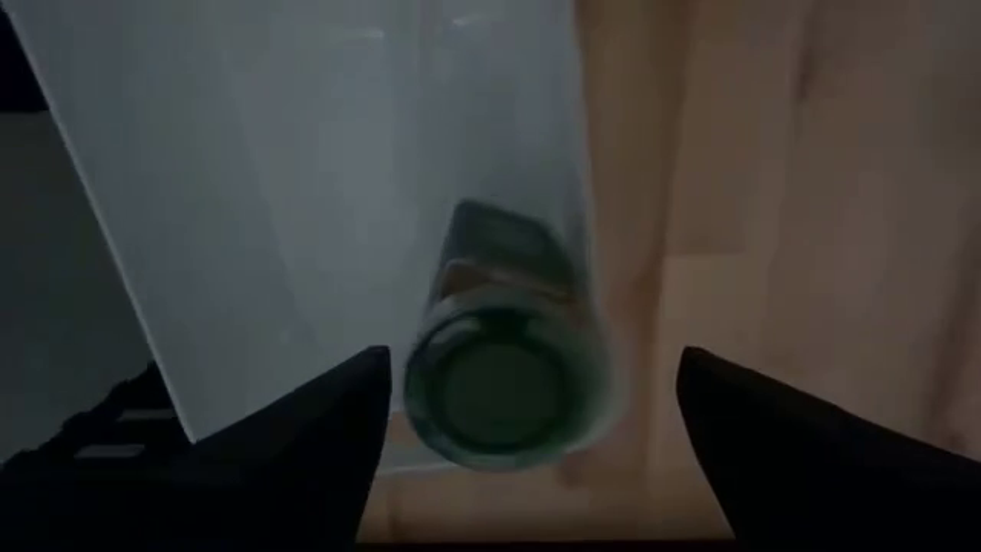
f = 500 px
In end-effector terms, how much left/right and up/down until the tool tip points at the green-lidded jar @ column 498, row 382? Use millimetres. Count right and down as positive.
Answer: [-9, +6]
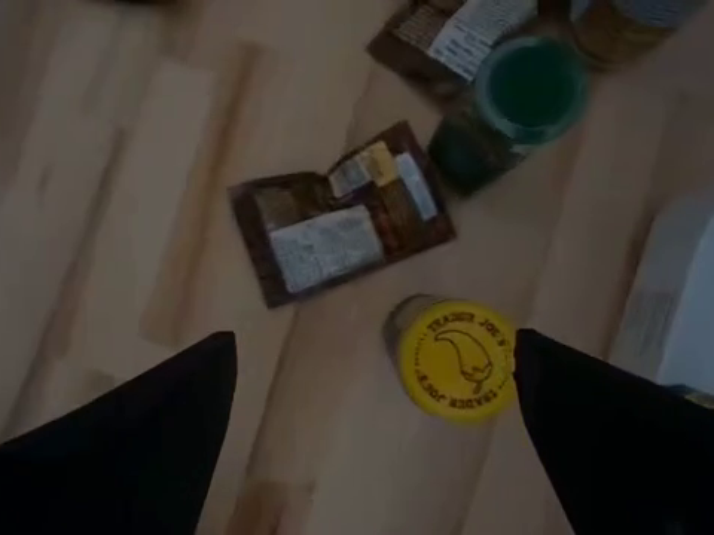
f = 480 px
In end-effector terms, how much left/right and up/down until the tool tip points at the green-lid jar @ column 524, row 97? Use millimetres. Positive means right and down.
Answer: [+66, -56]
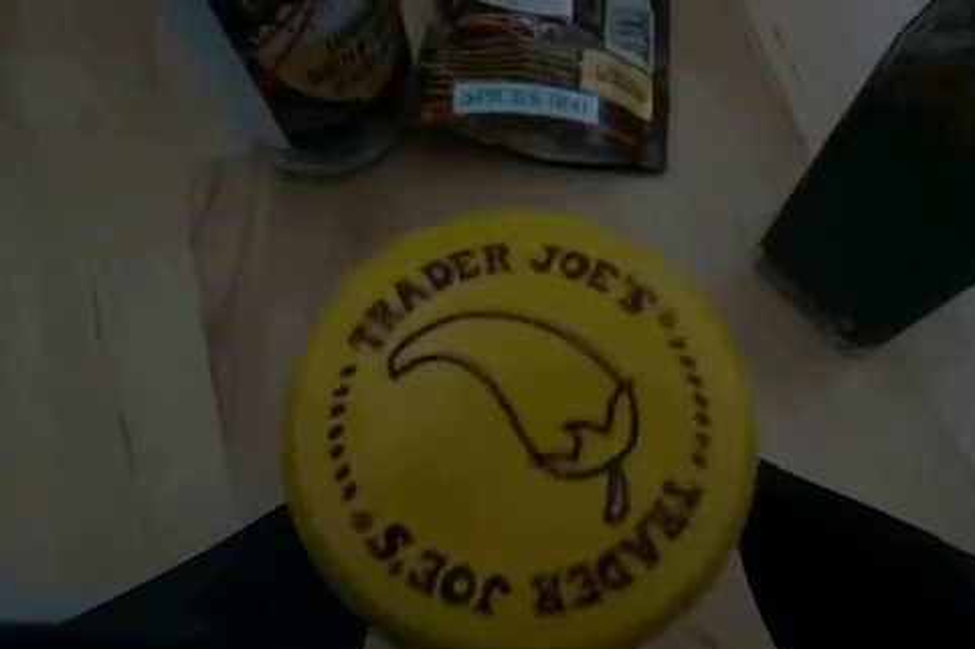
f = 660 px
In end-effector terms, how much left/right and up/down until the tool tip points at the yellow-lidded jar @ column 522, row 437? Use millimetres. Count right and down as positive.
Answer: [-9, -27]
